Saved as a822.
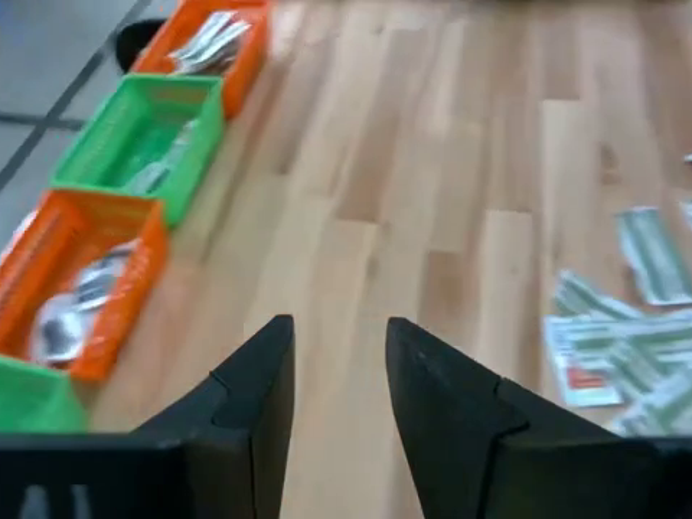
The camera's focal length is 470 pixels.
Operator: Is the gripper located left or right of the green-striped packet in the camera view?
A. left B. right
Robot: A. left
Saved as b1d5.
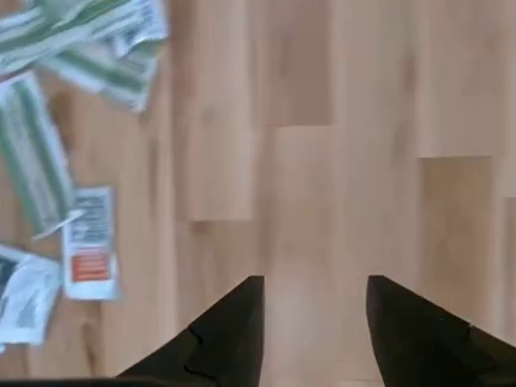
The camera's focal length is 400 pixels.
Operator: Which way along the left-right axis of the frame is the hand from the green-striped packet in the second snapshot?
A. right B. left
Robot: A. right
